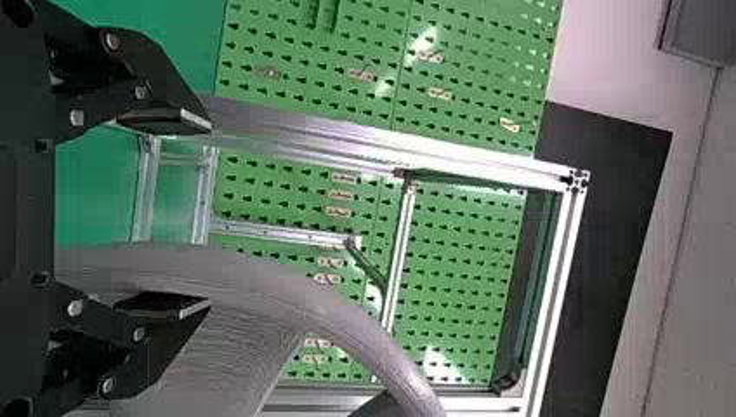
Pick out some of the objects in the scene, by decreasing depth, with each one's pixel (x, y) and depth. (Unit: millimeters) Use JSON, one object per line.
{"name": "black panel", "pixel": [625, 162], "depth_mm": 1386}
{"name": "green perforated board", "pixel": [452, 301], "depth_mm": 1214}
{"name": "green perforated board", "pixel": [474, 73], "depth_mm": 1152}
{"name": "green perforated board", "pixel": [391, 191], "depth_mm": 1129}
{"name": "green perforated board", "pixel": [318, 358], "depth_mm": 1129}
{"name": "green perforated board", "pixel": [327, 58], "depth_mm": 1047}
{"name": "green perforated board", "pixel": [254, 188], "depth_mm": 1038}
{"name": "aluminum profile frame", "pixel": [221, 226], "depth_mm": 1001}
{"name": "aluminum profile frame", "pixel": [401, 240], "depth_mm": 671}
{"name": "aluminum profile frame", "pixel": [151, 158], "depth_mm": 570}
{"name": "aluminum profile frame", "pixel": [249, 127], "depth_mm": 235}

